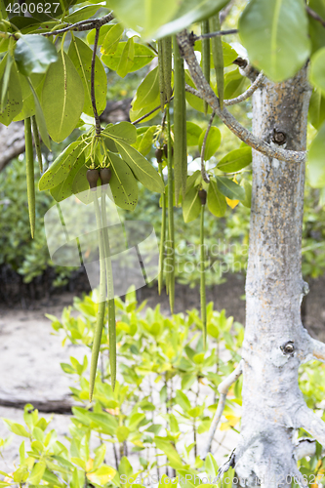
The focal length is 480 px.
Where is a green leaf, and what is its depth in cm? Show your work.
Position in the image: (62, 99)
Endpoints: (60, 142), (63, 52)
Apparent size = √((63 - 60)² + (142 - 52)²) = 90 px
True size ≈ 17.8 cm
Distance = focal length × true size / apparent size = 480 × 17.8 / 90 = 94.9 cm
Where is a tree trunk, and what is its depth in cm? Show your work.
Position in the image: (275, 291)
Endpoints: (266, 484), (284, 83)
Apparent size = √((284 - 266)² + (484 - 83)²) = 401 px
True size ≈ 112.2 cm
Distance = focal length × true size / apparent size = 480 × 112.2 / 401 = 134.3 cm
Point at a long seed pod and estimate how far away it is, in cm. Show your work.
Position in the image: (101, 298)
Endpoints: (91, 399), (95, 186)
Apparent size = √((95 - 91)² + (399 - 186)²) = 213 px
True size ≈ 37.4 cm
Distance = focal length × true size / apparent size = 480 × 37.4 / 213 = 84.3 cm
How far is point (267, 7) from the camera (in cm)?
58.9
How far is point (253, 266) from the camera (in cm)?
136.4
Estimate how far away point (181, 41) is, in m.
0.720
